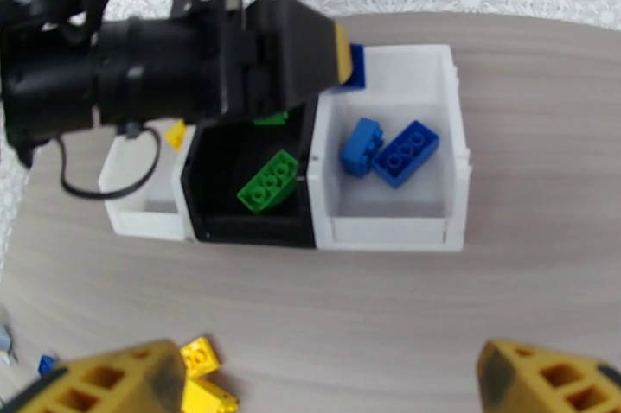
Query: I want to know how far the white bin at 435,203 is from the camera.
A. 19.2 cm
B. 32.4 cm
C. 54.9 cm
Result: B
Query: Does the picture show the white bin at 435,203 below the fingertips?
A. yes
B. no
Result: B
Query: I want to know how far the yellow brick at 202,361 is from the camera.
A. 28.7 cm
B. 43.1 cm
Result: A
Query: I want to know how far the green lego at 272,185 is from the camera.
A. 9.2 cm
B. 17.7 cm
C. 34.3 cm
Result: C
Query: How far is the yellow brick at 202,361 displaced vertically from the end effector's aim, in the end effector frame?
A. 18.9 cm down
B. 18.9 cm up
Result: A
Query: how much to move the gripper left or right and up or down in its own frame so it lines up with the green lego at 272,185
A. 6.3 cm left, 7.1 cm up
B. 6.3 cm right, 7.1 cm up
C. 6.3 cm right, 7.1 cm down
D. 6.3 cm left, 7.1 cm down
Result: D
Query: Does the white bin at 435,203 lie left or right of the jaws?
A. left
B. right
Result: B
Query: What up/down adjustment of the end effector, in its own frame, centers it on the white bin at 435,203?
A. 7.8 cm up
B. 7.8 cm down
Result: B
